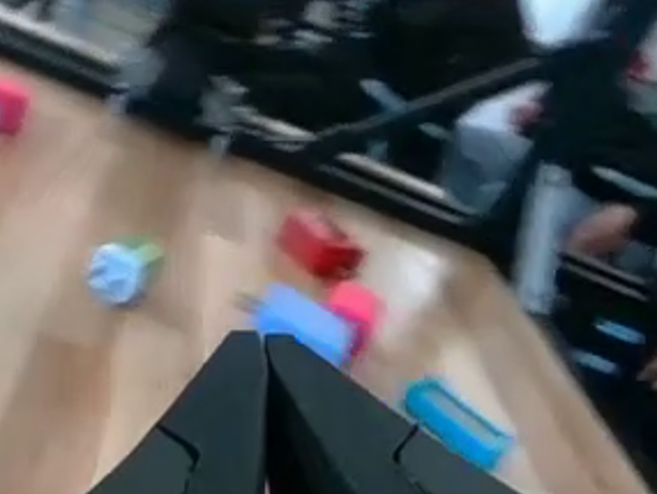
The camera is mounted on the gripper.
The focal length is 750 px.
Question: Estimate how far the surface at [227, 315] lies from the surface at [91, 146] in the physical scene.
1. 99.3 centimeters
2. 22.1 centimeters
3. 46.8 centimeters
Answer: 2.

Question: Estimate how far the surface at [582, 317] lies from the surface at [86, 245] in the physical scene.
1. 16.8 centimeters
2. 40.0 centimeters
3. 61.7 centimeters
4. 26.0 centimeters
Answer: 3.

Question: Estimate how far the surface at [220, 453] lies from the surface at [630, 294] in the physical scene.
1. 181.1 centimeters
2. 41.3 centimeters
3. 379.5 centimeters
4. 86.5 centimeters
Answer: 4.

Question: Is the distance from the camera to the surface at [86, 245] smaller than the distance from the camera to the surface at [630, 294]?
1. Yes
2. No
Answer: 1.

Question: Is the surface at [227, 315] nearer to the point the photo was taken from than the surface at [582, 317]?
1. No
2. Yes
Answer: 2.

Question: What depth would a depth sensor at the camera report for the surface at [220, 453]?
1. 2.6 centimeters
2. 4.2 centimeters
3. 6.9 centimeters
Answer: 3.

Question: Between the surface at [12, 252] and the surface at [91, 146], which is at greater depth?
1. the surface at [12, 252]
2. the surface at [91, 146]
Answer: 2.

